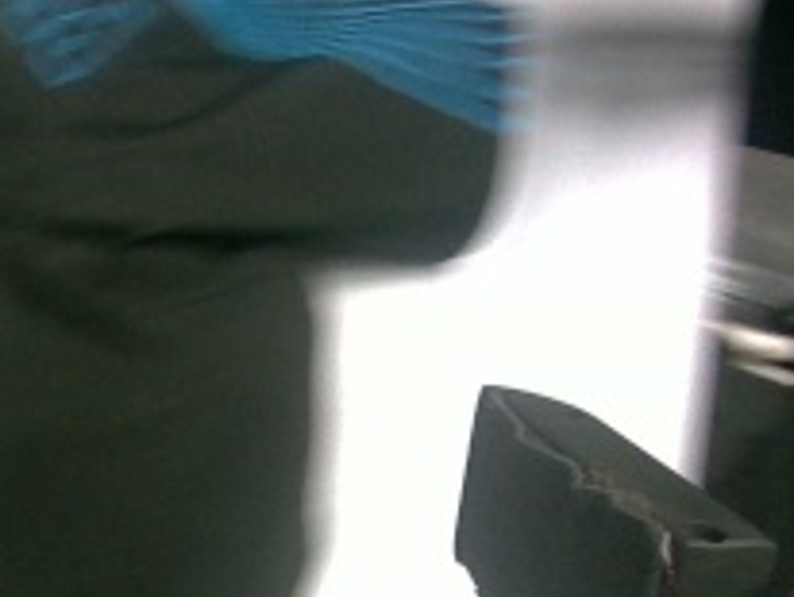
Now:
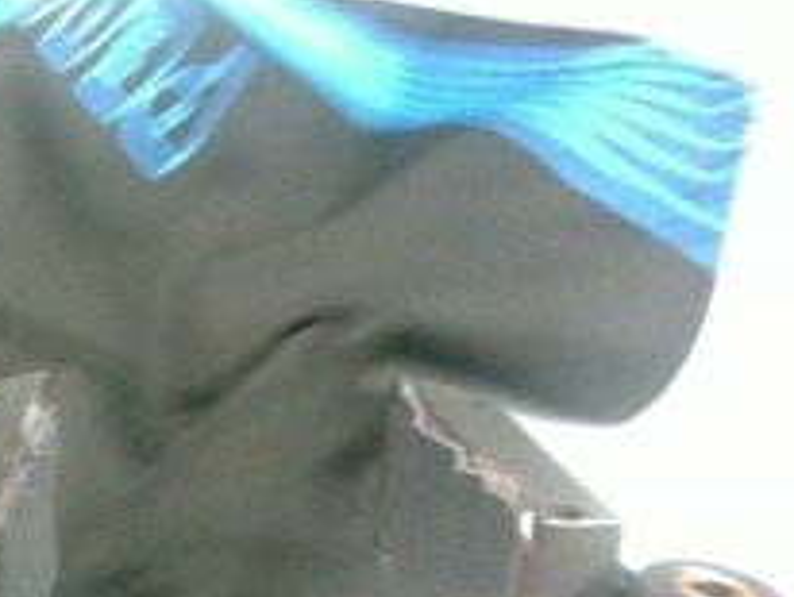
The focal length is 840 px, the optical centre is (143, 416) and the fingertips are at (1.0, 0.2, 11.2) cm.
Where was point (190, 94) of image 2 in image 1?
[91, 25]
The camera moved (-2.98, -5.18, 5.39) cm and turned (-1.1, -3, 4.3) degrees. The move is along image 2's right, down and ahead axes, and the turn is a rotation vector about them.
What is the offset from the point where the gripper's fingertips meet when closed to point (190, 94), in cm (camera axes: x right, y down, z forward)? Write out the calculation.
Same point in image 1: (91, 25)
Lens distortion: small
Corrected for the turn = (91, 25) rotated by (1.1, 3, -4.3) degrees = (105, 10)
Shift in x = 105 - 190 = -85 px
Pixels from centre = 105 - 143 = -38 px
Depth = (focal length × move right - pixels from centre × move ahead) / shift = (840 × (-2.98) - (-38) × 5.39) / (-85) = (-2503.2 - (-204.82)) / (-85) = -2298.38 / (-85) = 27.0 cm
Right of the camera = (x - centre x) × depth / focal length = (190 - 143) × 27.0 / 840 = 1.5 cm
Down from the camera = (y - centre y) × depth / focal length = (94 - 416) × 27.0 / 840 = -10.3 cm
From the fingertips = (right, down, depth) - fingertips = (1.5, -10.3, 27.0) - (1.0, 0.2, 11.2) = (0.5, -10.5, 15.8) cm
Is that point where the fingertips would close? no
